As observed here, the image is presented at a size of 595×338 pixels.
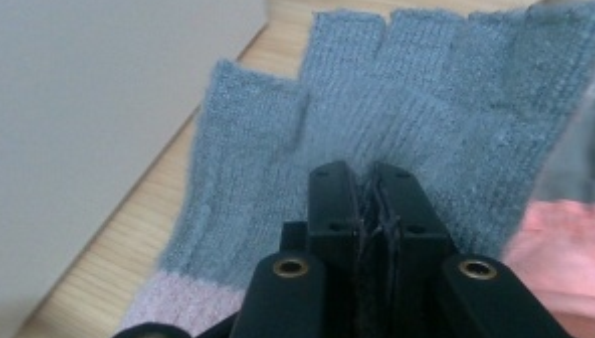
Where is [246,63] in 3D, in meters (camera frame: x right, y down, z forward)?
(-0.038, -0.080, 0.335)

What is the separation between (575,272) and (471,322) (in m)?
0.146

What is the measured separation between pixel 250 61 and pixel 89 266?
0.182 metres

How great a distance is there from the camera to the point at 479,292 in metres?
0.062

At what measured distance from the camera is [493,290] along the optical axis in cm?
6.3

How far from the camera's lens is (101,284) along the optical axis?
0.781 feet

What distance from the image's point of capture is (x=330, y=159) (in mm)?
107

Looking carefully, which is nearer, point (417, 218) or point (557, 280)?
point (417, 218)

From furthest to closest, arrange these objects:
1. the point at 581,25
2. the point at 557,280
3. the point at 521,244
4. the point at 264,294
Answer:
the point at 521,244
the point at 557,280
the point at 581,25
the point at 264,294

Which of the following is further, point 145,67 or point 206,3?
point 206,3

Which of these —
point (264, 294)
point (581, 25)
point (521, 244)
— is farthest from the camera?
point (521, 244)

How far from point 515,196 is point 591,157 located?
6.10 inches

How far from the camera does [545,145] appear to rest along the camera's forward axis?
3.63 inches

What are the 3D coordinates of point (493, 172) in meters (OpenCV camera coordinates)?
(0.044, 0.001, 0.095)

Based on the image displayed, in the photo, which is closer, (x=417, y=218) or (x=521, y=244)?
(x=417, y=218)

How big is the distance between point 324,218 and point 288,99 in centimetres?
4.6

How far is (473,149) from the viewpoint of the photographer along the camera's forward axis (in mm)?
98

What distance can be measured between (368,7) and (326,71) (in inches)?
10.54

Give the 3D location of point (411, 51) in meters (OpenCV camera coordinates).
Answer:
(0.032, -0.033, 0.123)

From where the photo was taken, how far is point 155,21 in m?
0.244

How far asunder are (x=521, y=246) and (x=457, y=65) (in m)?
0.114

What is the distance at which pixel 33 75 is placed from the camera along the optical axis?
7.48 inches

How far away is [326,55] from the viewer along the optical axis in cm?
12.7
